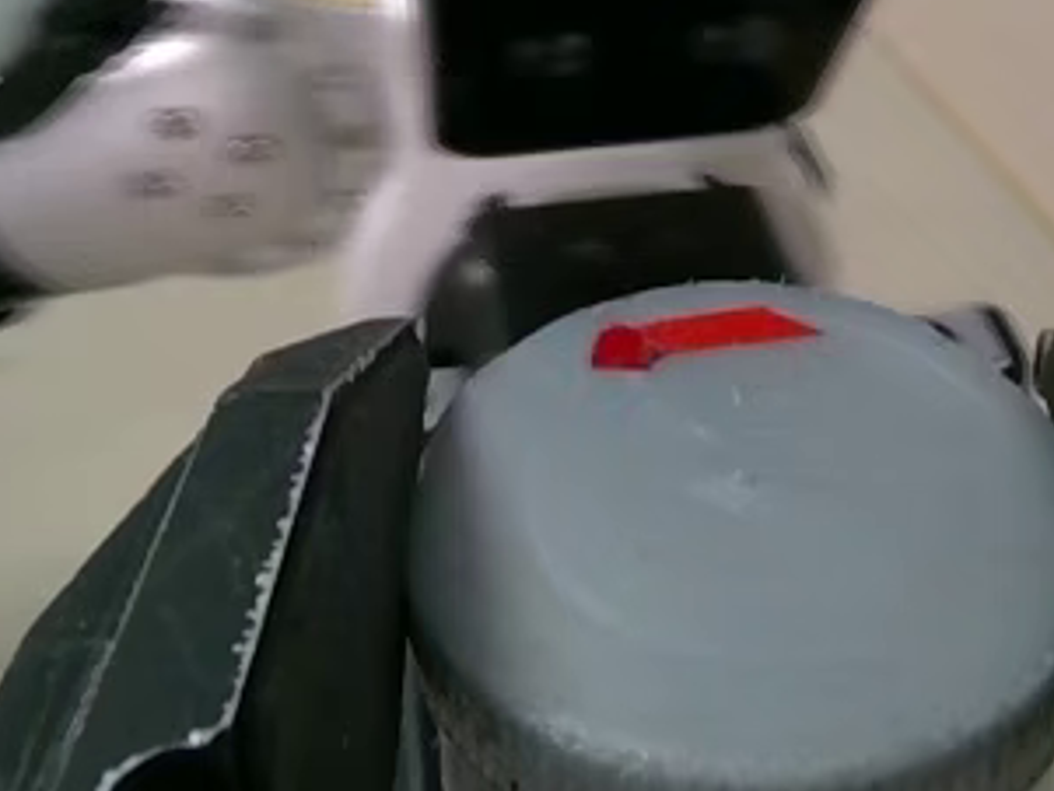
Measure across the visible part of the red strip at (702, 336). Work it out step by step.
Real size ≈ 1.6 cm
Edges: (595, 353), (795, 322)
Size in pixels = sqrt((795 - 595)^2 + (353 - 322)^2) = 202 px
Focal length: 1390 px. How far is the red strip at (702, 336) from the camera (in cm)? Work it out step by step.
Distance = focal length * real size / size in pixels = 1390 * 1.6 / 202 = 11.0 cm
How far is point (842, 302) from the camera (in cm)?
11.2
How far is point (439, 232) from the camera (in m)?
0.162
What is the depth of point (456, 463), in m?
0.098
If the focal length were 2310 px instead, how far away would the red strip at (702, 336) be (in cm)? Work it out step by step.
Distance = focal length * real size / size in pixels = 2310 * 1.6 / 202 = 18.3 cm
